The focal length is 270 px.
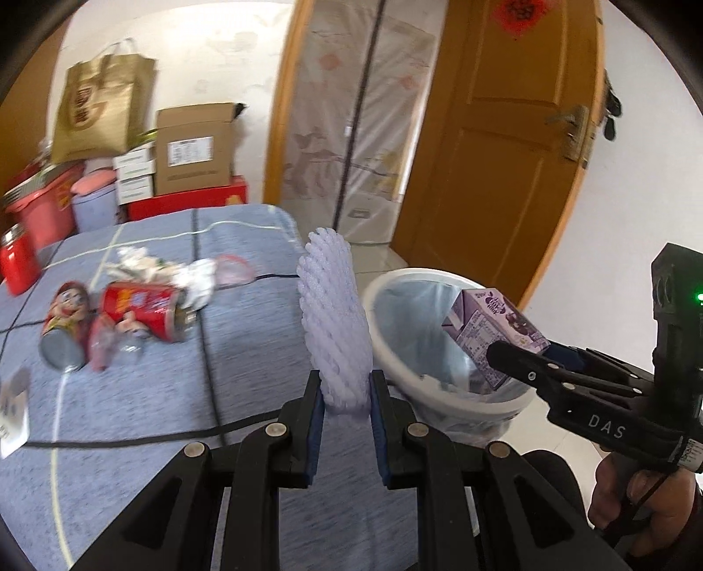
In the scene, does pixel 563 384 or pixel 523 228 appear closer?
pixel 563 384

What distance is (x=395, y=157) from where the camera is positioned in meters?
1.319

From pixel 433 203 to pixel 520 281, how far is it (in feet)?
2.239

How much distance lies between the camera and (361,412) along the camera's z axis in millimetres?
113

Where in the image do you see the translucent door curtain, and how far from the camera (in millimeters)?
(352, 132), 1140 millimeters

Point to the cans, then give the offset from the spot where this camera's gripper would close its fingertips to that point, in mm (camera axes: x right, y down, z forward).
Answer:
(132, 321), offset (-179, -23, 41)

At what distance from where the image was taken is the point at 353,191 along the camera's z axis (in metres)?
1.372

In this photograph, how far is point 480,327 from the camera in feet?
0.559

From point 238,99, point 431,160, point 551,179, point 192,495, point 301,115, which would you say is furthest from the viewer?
point 431,160

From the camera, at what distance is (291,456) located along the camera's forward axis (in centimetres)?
6.8

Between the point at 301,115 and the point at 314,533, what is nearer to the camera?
the point at 314,533

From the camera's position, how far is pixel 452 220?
3.507 feet

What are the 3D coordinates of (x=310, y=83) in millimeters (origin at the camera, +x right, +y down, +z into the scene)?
(-170, -1013, 900)

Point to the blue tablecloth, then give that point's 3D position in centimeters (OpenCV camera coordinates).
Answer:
(246, 334), at (-9.1, 2.4, 22.9)

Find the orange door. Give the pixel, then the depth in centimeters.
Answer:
(505,154), 69.9 centimeters

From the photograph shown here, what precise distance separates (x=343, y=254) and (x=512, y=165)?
867mm

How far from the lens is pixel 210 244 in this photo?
341 mm

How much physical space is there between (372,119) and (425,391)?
1.373m

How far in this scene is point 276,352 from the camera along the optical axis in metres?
0.219

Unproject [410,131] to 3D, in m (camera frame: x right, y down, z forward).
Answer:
(0.345, -0.974, 1.244)

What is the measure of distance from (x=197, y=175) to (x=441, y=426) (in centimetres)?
84.1
